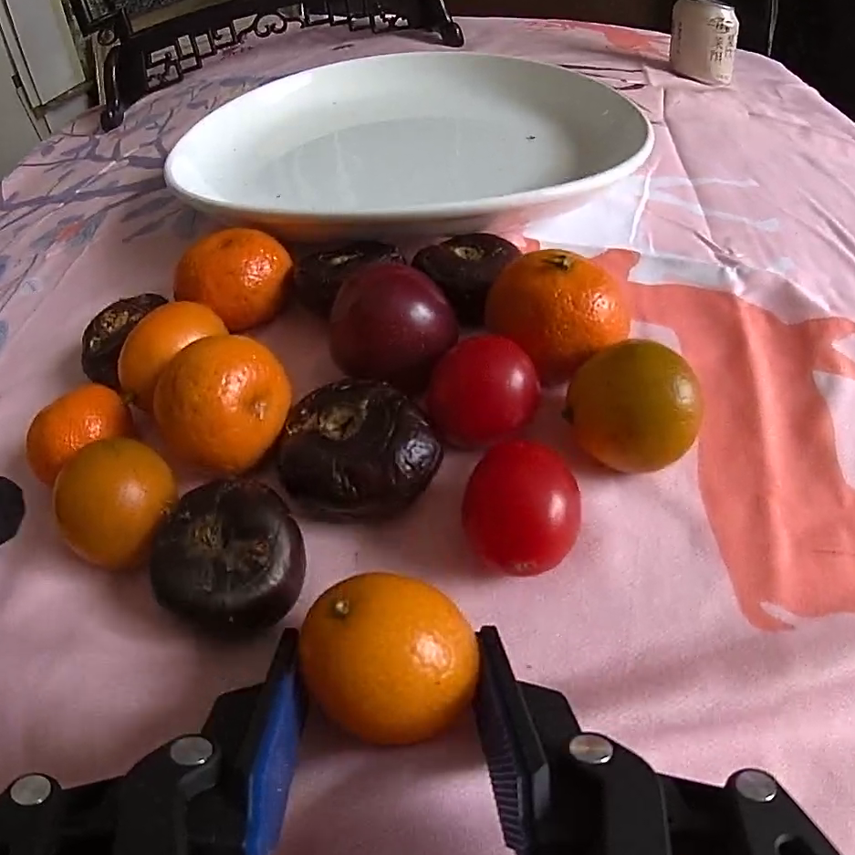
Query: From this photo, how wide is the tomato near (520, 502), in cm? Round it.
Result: Approximately 3 centimetres
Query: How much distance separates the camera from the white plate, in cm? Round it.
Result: Approximately 27 centimetres
